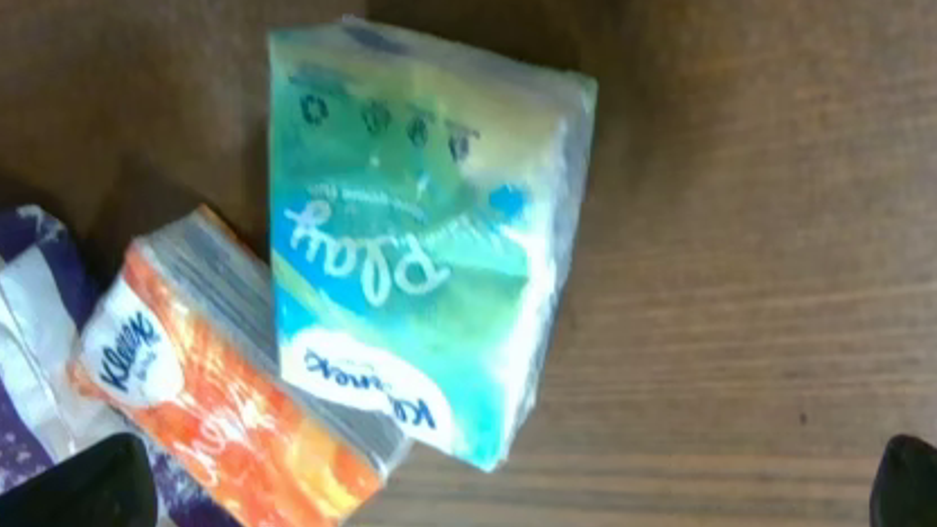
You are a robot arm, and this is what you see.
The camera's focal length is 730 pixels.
What's the planar correction from the current tool axis to the green packet at (431,131)?
Answer: 1.1 centimetres left; 3.6 centimetres up
Estimate how much forward motion is left before the fingertips draw even with the green packet at (431,131).
Answer: ~3.3 centimetres
